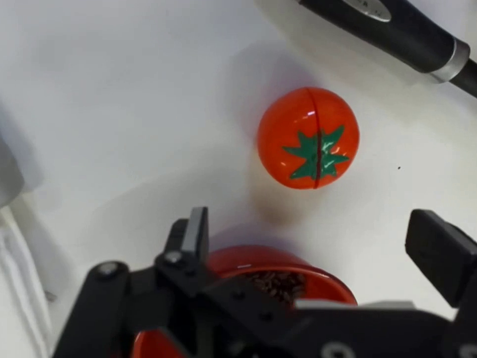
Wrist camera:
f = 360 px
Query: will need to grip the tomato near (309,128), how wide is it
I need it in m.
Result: 0.06 m
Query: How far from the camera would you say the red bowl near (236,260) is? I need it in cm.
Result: 24 cm
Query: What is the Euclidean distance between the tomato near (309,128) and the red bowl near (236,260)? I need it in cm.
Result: 10 cm
